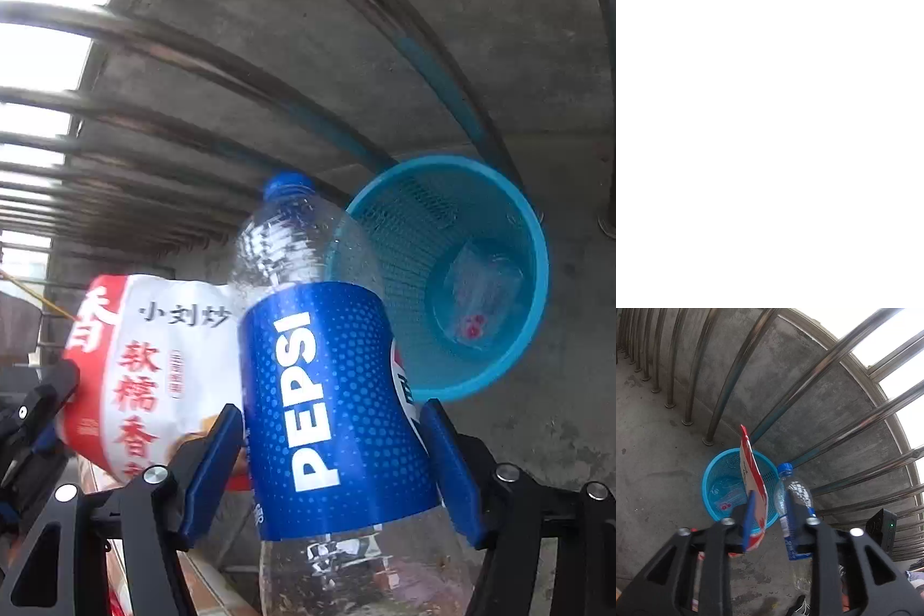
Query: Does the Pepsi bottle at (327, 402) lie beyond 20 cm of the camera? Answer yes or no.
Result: no
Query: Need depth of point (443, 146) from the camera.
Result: In camera coordinates, point (443, 146) has a depth of 51.7 cm.
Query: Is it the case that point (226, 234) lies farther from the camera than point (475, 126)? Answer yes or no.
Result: yes
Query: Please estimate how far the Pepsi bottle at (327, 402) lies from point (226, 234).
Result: Between the Pepsi bottle at (327, 402) and point (226, 234), the distance is 103.2 cm.
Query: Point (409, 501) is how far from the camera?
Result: Point (409, 501) sits 7.8 cm from the camera.
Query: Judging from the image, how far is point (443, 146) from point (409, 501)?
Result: The segment joining point (443, 146) and point (409, 501) has a length of 59.9 cm.
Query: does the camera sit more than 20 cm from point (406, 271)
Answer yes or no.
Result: yes
